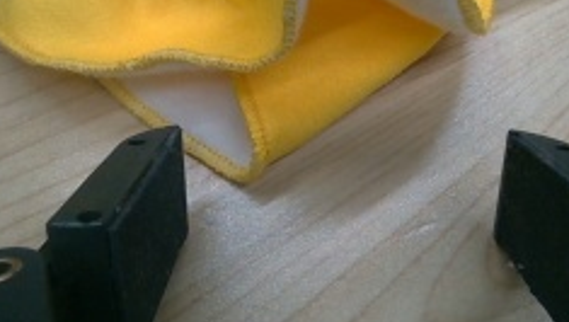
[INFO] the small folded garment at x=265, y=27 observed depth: 9.5 cm
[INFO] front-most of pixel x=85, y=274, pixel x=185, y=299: pixel x=85, y=274
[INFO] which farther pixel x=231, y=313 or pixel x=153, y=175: pixel x=231, y=313
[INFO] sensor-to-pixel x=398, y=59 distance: 11.4 cm
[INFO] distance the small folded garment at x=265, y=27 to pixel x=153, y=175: 3.5 cm
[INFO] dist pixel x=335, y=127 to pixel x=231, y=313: 4.5 cm
